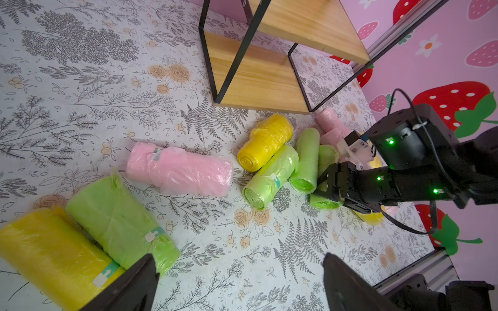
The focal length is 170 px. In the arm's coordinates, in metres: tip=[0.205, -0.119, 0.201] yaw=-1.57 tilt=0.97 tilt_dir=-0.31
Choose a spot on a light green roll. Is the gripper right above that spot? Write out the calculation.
Light green roll: at (323, 202)
Where the gripper would land: (189, 253)
Offset right in the image ≈ 0.263 m
Offset up in the image ≈ 0.086 m
Image right, in the arm's axes = (cos(yaw), sin(yaw)) = (cos(-1.57), sin(-1.57)) = (0.001, -1.000)
Image up, in the arm's axes = (-sin(yaw), cos(yaw)) = (1.000, 0.001)
Move = offset right × image right + offset up × image up = 0.263 × (0.001, -1.000) + 0.086 × (1.000, 0.001) = (0.086, -0.263) m
New position = tip + move = (0.205, -0.119) + (0.086, -0.263) = (0.291, -0.382) m
Length of the move = √(0.086² + (-0.263)²) = 0.277 m
Lined up (within 0.02 m)? 0.277 ≥ 0.02, so no
